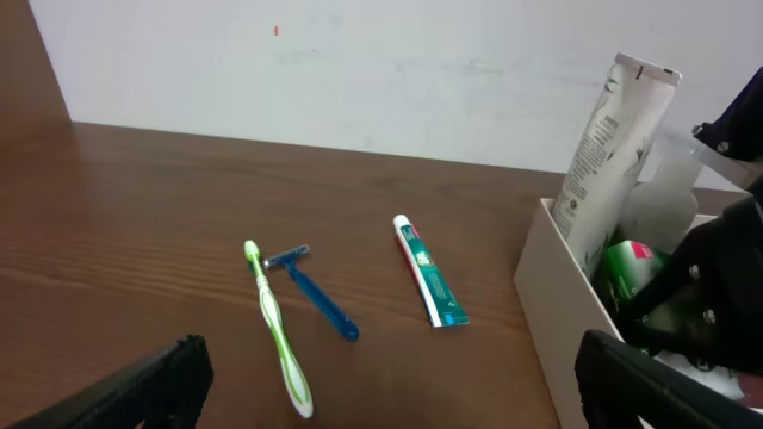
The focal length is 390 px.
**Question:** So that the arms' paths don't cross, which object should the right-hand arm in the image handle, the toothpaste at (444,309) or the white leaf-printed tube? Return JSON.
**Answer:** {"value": "the white leaf-printed tube"}

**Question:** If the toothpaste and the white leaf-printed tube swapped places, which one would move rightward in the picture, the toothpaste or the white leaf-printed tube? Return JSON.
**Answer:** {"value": "the toothpaste"}

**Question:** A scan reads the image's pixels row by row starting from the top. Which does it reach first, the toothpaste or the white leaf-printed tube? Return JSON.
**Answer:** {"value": "the white leaf-printed tube"}

